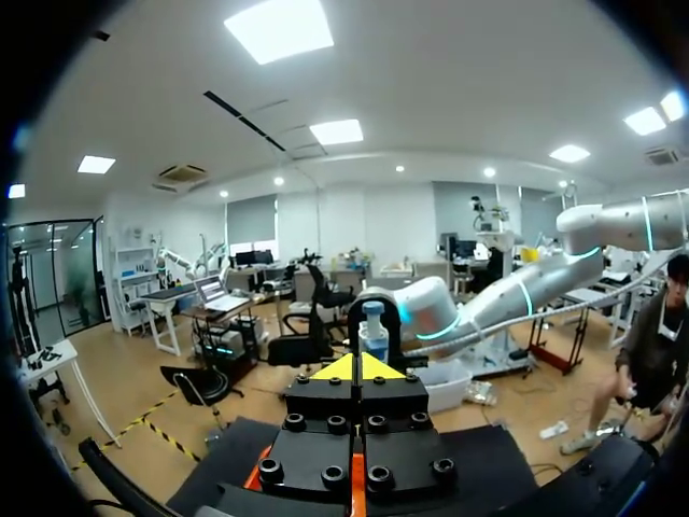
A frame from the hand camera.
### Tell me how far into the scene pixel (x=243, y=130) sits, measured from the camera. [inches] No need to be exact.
Pixel (x=243, y=130) sits about 82 in away.

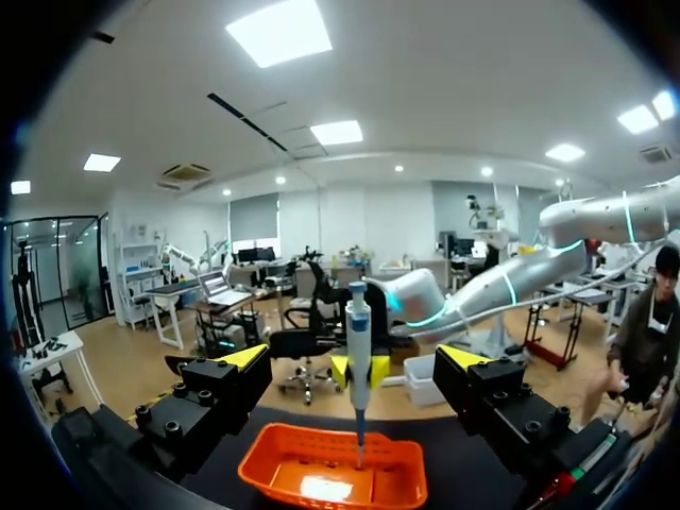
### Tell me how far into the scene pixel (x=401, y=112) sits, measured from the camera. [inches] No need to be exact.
Pixel (x=401, y=112) sits about 81 in away.

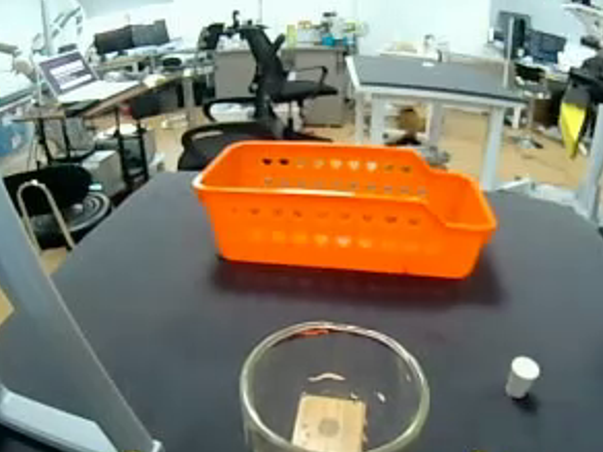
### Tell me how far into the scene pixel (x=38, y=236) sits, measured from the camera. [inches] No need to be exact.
Pixel (x=38, y=236) sits about 45 in away.

